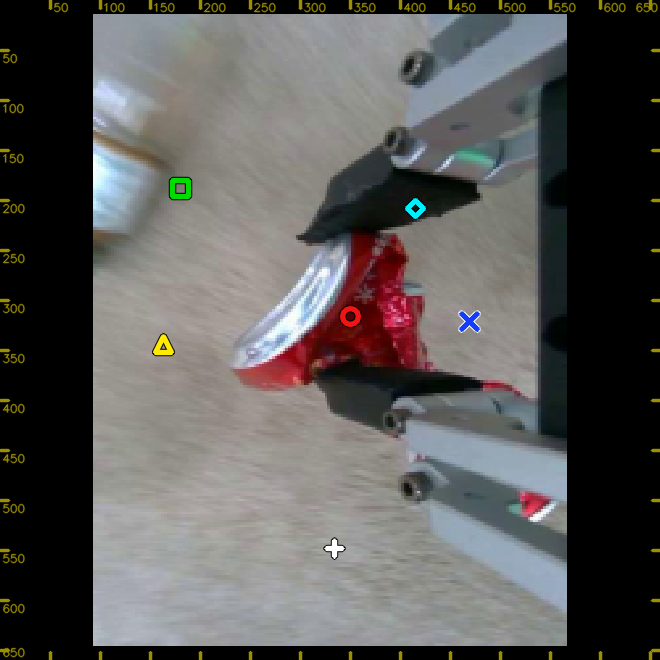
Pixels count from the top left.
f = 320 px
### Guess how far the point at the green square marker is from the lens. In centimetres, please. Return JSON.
{"answer_cm": 22.5}

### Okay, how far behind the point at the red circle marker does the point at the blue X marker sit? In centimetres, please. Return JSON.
{"answer_cm": 9.7}

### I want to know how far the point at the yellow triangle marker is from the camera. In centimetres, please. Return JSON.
{"answer_cm": 25.6}

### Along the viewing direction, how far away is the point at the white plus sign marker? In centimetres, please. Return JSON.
{"answer_cm": 27.1}

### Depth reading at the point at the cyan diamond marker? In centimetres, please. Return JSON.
{"answer_cm": 10.1}

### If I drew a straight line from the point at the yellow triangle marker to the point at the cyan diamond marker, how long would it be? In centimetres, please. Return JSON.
{"answer_cm": 20.2}

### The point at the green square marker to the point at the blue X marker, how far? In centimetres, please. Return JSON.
{"answer_cm": 17.6}

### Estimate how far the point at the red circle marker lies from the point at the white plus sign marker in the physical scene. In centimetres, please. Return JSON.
{"answer_cm": 24.8}

